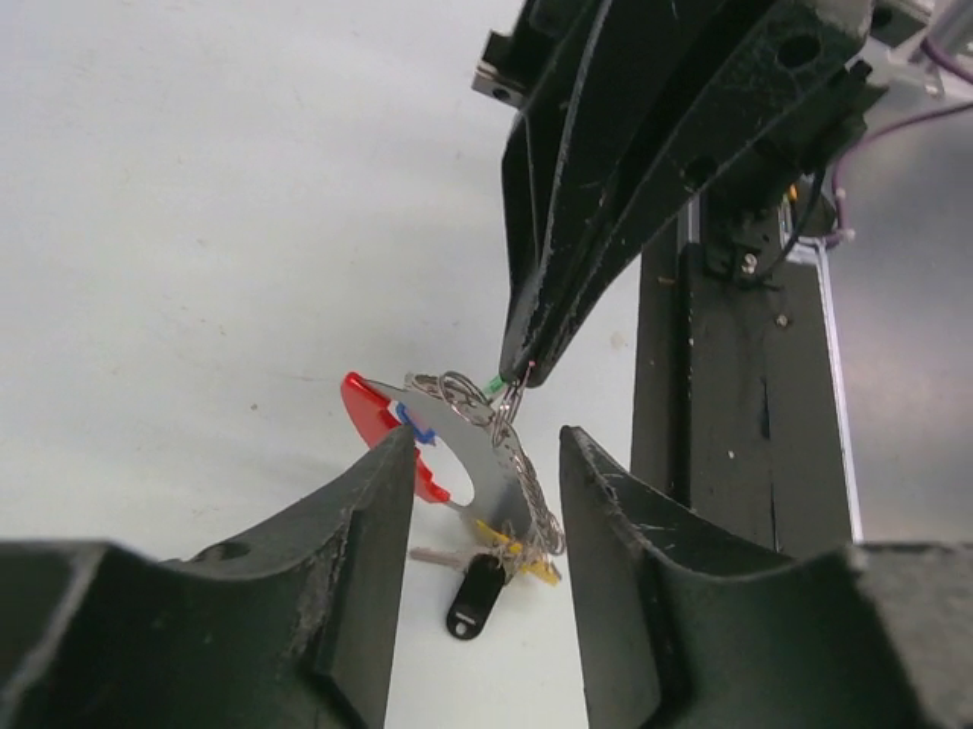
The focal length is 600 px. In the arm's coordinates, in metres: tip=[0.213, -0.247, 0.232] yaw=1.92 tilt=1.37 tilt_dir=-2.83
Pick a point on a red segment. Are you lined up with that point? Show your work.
Red segment: at (370, 413)
Where the gripper would land if lowered straight down: (425, 575)
Gap right in the image ≈ -0.033 m
Gap up in the image ≈ 0.042 m
Image right, in the arm's axes = (cos(yaw), sin(yaw)) = (cos(1.92), sin(1.92)) = (-0.342, 0.940)
Image up, in the arm's axes = (-sin(yaw), cos(yaw)) = (-0.940, -0.342)
Move = gap right × image right + gap up × image up = -0.033 × (-0.342, 0.940) + 0.042 × (-0.940, -0.342) = (-0.028, -0.045) m
Goal = tip + move = (0.213, -0.247) + (-0.028, -0.045) = (0.185, -0.292) m
Length of the move = √((-0.028)² + (-0.045)²) = 0.053 m
Lined up (within 0.02 m)? 0.053 ≥ 0.02, so no
